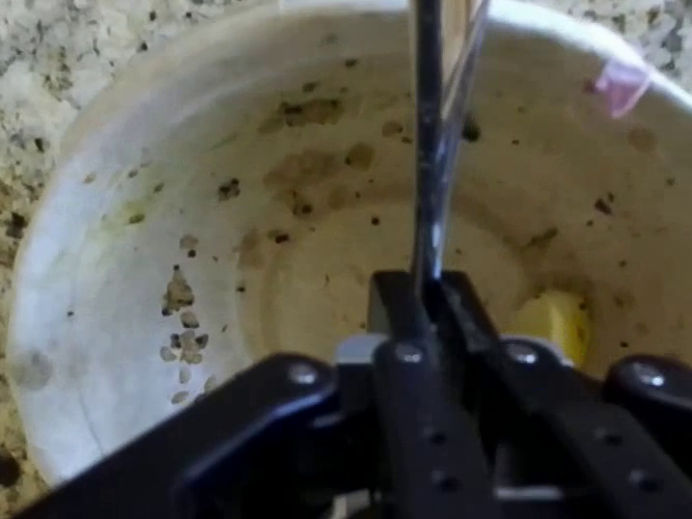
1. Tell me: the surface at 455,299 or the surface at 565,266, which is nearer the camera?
surface at 455,299
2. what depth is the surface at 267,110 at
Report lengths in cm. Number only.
19.7
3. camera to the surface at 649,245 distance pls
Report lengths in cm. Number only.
20.3
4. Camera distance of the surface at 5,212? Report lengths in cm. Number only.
28.3
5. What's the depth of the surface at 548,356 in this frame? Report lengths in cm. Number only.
13.1
